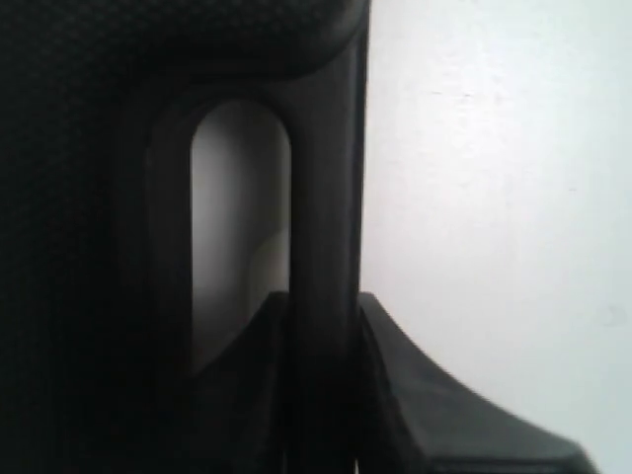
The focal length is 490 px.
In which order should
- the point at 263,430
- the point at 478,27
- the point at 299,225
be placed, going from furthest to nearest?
the point at 478,27 → the point at 299,225 → the point at 263,430

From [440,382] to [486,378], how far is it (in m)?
0.083

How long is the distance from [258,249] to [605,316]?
106 millimetres

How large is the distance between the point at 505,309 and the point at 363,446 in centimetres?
7.7

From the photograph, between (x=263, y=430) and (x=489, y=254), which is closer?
(x=263, y=430)

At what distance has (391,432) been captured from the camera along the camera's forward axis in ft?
0.197

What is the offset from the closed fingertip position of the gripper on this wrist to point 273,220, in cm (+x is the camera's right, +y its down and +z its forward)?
(-1.3, -3.3, 1.8)

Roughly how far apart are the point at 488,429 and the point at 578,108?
4.39 inches

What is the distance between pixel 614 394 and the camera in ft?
0.496

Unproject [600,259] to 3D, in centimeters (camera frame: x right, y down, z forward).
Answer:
(8.4, 1.2, 14.5)

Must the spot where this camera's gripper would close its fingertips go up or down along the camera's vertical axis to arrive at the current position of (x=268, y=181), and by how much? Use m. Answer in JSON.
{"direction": "up", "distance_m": 0.044}

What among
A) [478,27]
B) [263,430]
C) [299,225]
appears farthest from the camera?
[478,27]

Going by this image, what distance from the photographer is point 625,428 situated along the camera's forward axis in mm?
153

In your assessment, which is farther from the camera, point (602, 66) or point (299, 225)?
point (602, 66)

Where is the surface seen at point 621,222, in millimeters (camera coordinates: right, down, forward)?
(90, 2, 144)

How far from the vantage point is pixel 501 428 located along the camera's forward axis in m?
0.061

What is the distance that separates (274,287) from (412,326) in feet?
0.142

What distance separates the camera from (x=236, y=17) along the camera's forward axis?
7.2 centimetres

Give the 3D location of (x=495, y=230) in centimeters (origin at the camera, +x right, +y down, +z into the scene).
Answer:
(5.3, 0.4, 14.3)

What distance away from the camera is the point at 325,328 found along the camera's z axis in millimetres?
92

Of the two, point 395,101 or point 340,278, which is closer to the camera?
point 340,278

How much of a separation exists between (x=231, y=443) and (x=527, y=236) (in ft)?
0.380

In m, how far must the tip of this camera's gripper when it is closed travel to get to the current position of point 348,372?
0.026

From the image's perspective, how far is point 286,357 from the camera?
93 mm

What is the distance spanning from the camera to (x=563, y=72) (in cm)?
13.9

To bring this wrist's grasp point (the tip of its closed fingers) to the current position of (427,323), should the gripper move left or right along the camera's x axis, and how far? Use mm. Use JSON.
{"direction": "right", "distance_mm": 32}

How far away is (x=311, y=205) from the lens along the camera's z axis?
8.8 centimetres
